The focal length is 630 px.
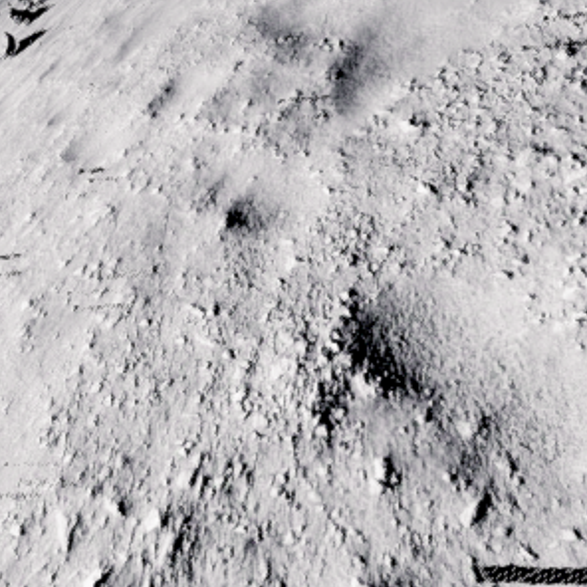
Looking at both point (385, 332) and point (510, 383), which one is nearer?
point (510, 383)

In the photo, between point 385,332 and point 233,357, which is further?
point 233,357

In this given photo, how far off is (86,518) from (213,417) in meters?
0.64

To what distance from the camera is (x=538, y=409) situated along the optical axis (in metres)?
2.20

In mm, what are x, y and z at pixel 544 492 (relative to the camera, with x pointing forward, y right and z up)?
(2045, 714, -547)

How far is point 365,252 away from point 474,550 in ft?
4.37

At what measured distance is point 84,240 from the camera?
427 centimetres

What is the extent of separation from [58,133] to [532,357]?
547 centimetres

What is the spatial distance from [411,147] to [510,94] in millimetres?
572

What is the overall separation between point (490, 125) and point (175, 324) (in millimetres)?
1877

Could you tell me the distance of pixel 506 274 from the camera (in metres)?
2.57

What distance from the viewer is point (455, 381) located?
7.83 feet

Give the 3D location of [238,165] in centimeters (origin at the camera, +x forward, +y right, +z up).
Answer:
(401, -36, 84)

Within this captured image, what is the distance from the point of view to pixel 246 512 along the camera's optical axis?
243 centimetres

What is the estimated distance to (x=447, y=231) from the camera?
112 inches

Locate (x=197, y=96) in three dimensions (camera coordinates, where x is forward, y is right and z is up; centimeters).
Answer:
(504, -80, 166)

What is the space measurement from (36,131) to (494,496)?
634 cm

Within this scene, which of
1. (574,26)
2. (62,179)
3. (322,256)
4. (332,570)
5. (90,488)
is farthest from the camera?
(62,179)

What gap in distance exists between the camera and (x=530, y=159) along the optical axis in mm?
2905

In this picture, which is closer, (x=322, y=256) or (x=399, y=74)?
(x=322, y=256)

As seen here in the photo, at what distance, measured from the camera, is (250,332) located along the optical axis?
2992 millimetres

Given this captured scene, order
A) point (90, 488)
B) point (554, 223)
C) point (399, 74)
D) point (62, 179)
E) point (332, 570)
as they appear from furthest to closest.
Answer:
point (62, 179) > point (399, 74) > point (90, 488) > point (554, 223) > point (332, 570)

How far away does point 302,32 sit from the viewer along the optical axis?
16.2 feet
